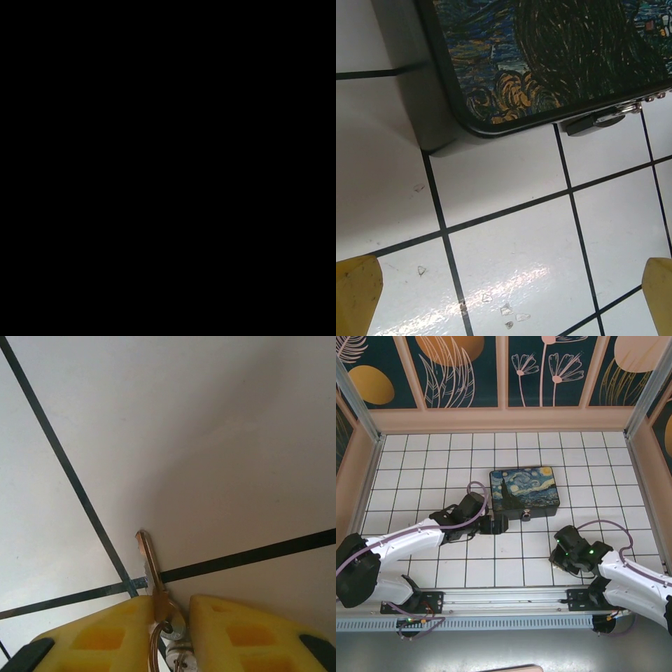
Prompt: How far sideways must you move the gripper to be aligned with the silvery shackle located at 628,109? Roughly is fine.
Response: right: 7 centimeters

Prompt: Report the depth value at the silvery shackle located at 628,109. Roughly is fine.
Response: 17 centimeters

